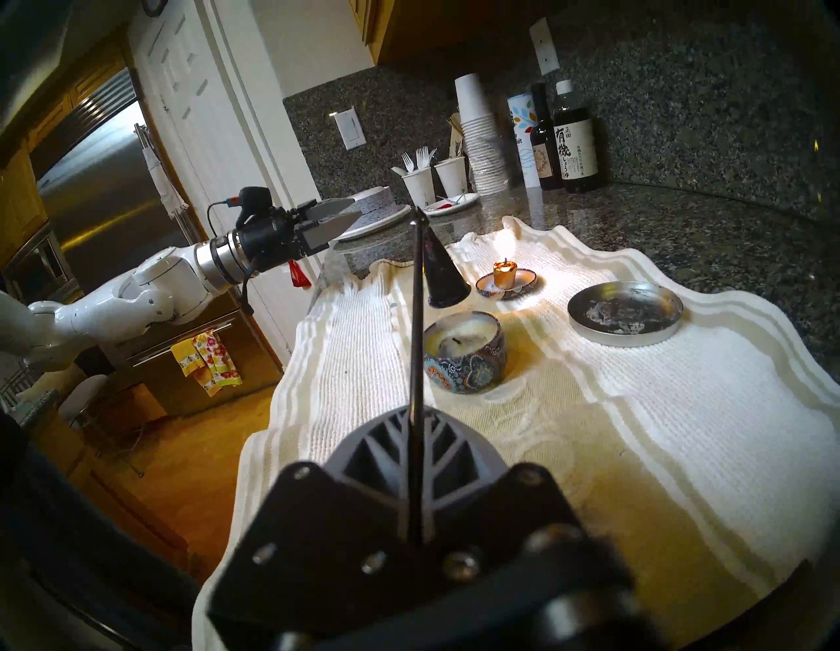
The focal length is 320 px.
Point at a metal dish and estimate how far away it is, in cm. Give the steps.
Position in the image: (617, 313)
Edges: (568, 313), (681, 315)
Apparent size = sqrt((681 - 568)^2 + (315 - 313)^2) = 113 px
Physical size: about 8.0 cm
Distance from the camera = focal length * physical size / apparent size = 320 * 8.0 / 113 = 22.7 cm
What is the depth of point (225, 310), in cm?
184.9
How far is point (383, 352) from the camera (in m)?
0.298
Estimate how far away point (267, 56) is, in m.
0.852
